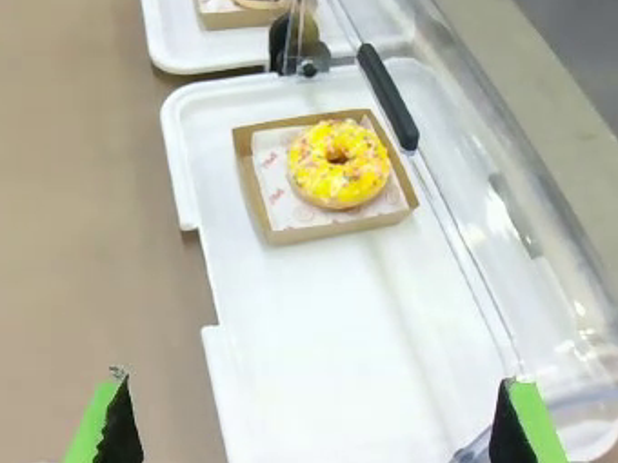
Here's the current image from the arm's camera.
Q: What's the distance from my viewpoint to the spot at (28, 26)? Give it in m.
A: 0.752
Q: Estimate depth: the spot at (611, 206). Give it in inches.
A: 71.0
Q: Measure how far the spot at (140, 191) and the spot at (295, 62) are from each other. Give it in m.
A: 0.203
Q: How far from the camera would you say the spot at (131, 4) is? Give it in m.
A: 0.783
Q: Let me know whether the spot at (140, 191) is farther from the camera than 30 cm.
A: yes
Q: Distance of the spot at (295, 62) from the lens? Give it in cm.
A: 65.7
